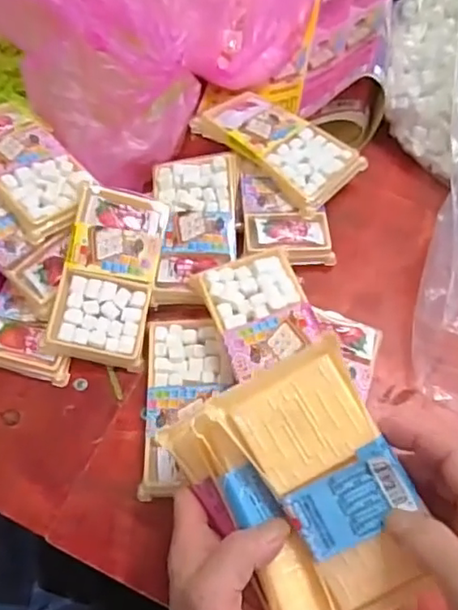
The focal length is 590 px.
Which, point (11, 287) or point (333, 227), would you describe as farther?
point (333, 227)

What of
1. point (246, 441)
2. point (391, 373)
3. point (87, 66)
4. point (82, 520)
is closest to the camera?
point (246, 441)

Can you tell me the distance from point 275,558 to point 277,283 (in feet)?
0.67

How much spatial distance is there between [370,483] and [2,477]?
263 millimetres

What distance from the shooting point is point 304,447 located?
30.7 cm

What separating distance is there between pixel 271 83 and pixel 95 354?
326mm

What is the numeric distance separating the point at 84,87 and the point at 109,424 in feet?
0.93

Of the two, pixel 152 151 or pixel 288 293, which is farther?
pixel 152 151

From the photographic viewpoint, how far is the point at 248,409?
1.033ft

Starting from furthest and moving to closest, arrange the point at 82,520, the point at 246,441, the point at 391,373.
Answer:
the point at 391,373 > the point at 82,520 > the point at 246,441

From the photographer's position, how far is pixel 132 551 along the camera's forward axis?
0.39m

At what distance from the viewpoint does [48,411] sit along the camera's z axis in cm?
43.5

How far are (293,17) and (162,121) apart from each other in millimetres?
193

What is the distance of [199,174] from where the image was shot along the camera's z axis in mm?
502

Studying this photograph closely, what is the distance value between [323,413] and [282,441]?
0.03 metres

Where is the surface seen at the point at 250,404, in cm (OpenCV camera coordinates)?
(1.2, 5.4, 31.5)

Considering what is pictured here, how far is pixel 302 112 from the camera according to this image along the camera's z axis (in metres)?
0.54

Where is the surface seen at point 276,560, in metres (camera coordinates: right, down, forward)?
(0.026, 0.136, 0.309)

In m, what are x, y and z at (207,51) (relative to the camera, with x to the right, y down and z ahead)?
(-0.018, -0.220, 0.516)

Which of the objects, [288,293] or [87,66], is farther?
[87,66]

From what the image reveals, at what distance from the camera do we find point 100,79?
0.49 meters

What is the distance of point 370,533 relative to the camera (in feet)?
0.98

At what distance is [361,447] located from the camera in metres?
0.30
